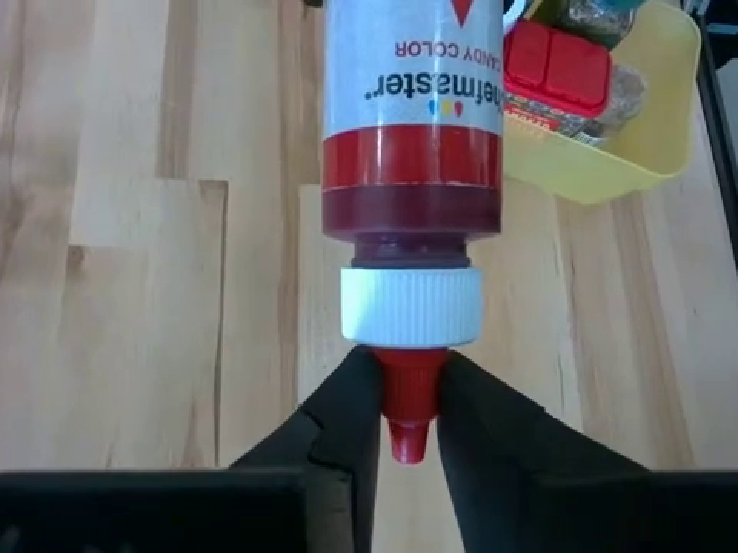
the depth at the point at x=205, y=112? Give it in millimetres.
315 millimetres
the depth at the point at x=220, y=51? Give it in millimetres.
327 millimetres
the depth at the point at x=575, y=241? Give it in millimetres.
346 millimetres
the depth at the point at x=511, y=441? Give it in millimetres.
66 millimetres
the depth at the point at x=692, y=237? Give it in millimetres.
366 millimetres
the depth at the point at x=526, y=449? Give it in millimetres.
64 millimetres
